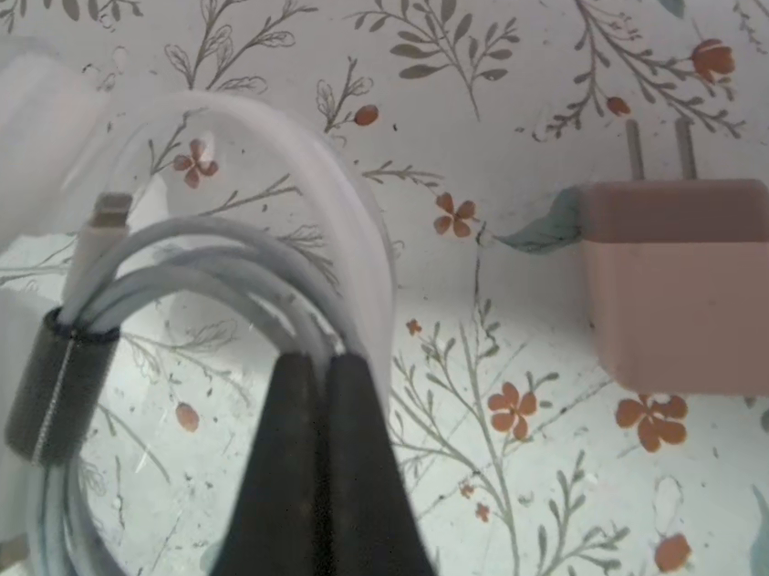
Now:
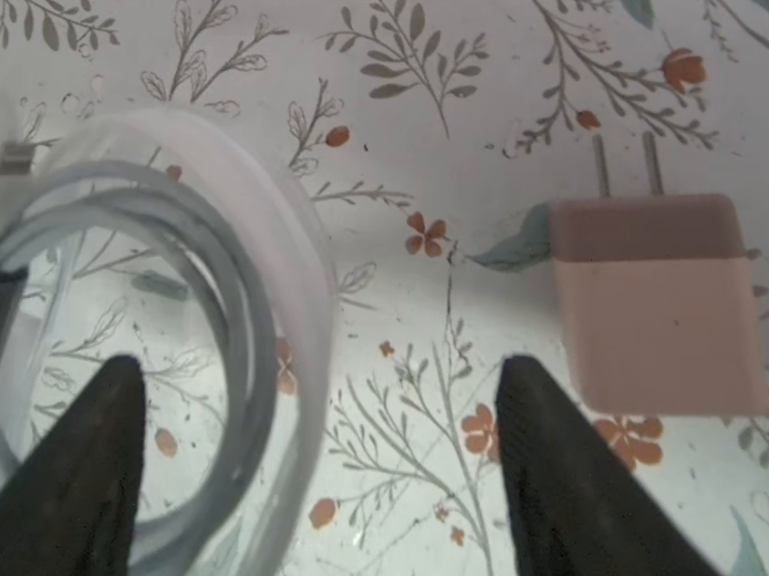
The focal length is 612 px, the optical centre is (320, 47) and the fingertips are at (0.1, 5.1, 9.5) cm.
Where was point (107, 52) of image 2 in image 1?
[129, 23]
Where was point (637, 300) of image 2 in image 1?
[672, 280]
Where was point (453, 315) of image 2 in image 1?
[481, 295]
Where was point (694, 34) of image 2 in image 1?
[724, 25]
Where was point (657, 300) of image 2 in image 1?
[692, 280]
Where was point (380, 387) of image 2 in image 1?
[407, 365]
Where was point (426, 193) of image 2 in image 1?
[455, 174]
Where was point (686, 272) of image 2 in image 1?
[722, 255]
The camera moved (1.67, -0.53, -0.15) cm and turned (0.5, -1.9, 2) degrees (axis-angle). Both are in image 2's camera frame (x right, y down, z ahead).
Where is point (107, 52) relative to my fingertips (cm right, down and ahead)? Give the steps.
In image 1: (129, 23)
Lens distortion: small
Without the rotation = (129, 23) rotated by (-0.5, 1.9, -2) degrees = (150, 35)
Disparity in x = 150 - 107 = 43 px
Pixels from centre = 150 - 320 = -170 px
Depth = (focal length * move right - pixels from centre * move ahead) / disparity = (612 * 1.67 - (-170) * (-0.15)) / 43 = (1022.04 - 25.5) / 43 = 996.54 / 43 = 23.2 cm
Right of the camera = (x - centre x) * depth / focal length = (107 - 320) * 23.2 / 612 = -8.1 cm
Down from the camera = (y - centre y) * depth / focal length = (52 - 47) * 23.2 / 612 = 0.2 cm
Offset = (right, down, depth) - fingertips = (-8.1, 0.2, 23.2) - (0.1, 5.1, 9.5) = (-8.2, -4.9, 13.7) cm
Between the fingers? no
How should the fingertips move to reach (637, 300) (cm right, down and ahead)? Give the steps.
In image 1: (672, 280)
Lens distortion: small
Without the rotation = (672, 280) rotated by (-0.5, 1.9, -2) degrees = (709, 278)
Disparity in x = 709 - 637 = 72 px
Pixels from centre = 709 - 320 = 389 px
Depth = (focal length * move right - pixels from centre * move ahead) / disparity = (612 * 1.67 - 389 * (-0.15)) / 72 = (1022.04 - (-58.35)) / 72 = 1080.39 / 72 = 15.0 cm
Right of the camera: about 7.8 cm
Down from the camera: about 5.8 cm
Offset = (right, down, depth) - fingertips = (7.8, 5.8, 15.0) - (0.1, 5.1, 9.5) = (7.7, 0.7, 5.5) cm
Between the fingers? no
